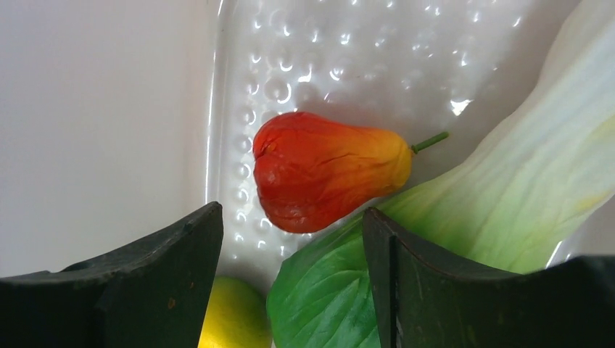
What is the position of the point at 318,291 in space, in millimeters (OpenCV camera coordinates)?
(7, 60, 156)

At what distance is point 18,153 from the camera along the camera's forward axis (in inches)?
10.45

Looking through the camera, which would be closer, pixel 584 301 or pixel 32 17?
pixel 584 301

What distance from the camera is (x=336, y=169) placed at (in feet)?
0.44

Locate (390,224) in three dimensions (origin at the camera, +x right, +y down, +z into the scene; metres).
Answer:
(0.031, 0.019, 0.113)

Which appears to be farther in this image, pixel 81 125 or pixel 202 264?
pixel 81 125

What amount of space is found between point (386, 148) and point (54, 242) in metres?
0.32

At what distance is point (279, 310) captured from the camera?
0.553 feet

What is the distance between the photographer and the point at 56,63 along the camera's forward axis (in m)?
0.22

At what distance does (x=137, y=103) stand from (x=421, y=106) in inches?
7.20

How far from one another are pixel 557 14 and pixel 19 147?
1.235 feet

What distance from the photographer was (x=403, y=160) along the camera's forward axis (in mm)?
143

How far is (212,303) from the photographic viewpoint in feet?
0.64

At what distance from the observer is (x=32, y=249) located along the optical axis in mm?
306

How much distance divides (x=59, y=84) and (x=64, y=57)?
0.02m

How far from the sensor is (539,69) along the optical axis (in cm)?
13.8

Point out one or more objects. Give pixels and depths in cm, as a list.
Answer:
- red fruit (326, 170): 13.4 cm

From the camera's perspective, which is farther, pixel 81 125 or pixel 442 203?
pixel 81 125
